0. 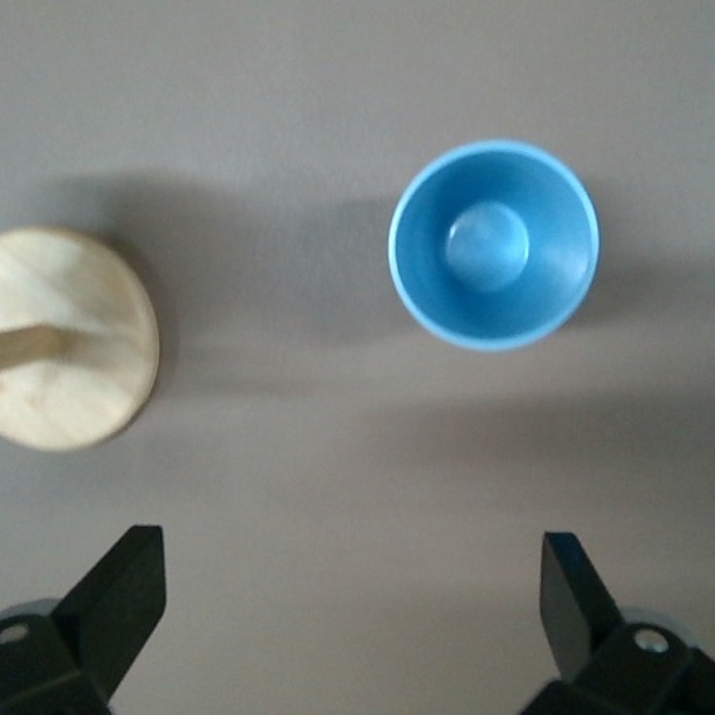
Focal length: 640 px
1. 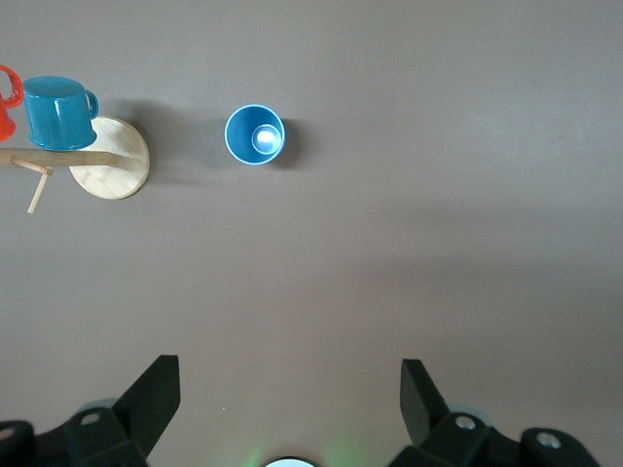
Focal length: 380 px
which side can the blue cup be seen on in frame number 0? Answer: right
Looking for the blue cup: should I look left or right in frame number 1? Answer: left
